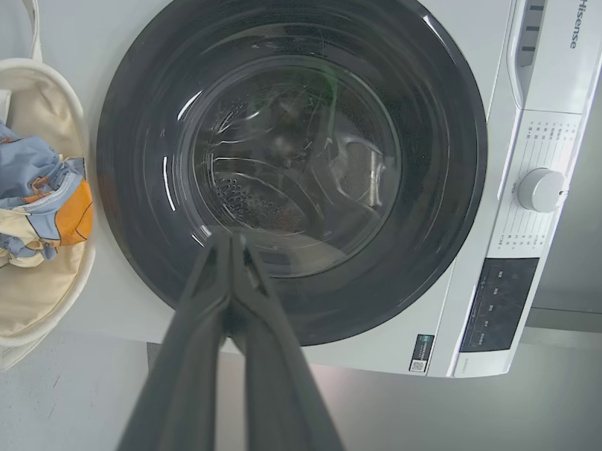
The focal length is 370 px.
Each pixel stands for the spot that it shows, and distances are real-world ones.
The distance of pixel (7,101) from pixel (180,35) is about 21.9cm.
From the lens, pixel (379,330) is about 58.4cm away.
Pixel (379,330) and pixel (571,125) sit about 38.3cm from each other.
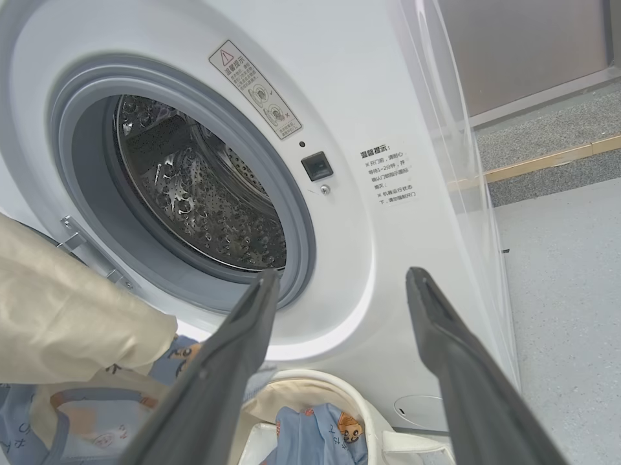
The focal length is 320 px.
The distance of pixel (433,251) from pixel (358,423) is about 31.6cm.
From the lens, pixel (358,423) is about 44.9cm away.
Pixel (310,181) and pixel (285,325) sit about 25.6cm from each other.
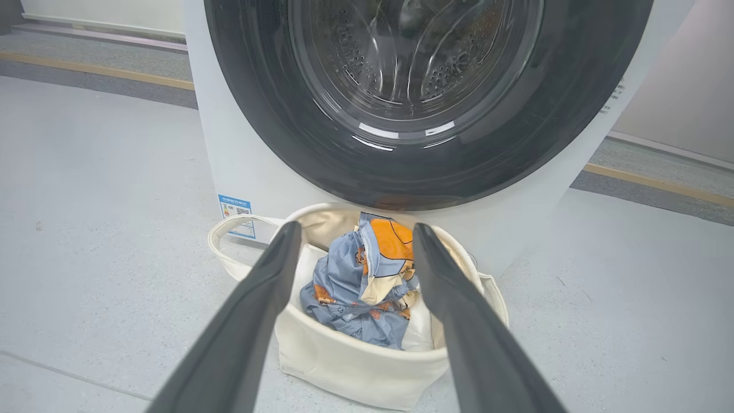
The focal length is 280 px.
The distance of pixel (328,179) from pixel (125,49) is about 156.4cm.
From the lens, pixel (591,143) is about 39.7cm away.
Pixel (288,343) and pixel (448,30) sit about 48.3cm from each other.
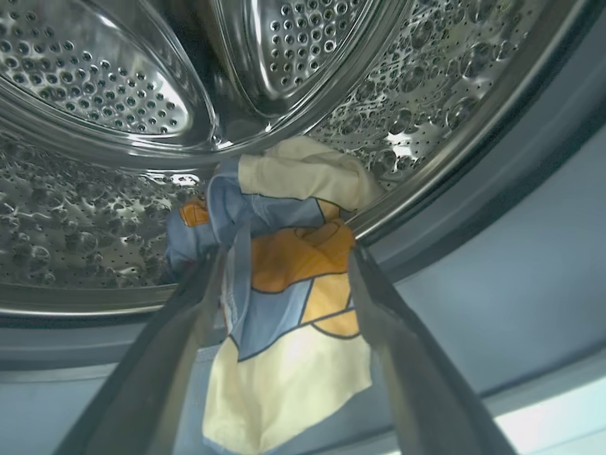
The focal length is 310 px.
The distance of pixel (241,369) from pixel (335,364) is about 4.5cm.
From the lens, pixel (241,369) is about 14.9cm away.
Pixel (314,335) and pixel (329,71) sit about 31.4cm from each other.
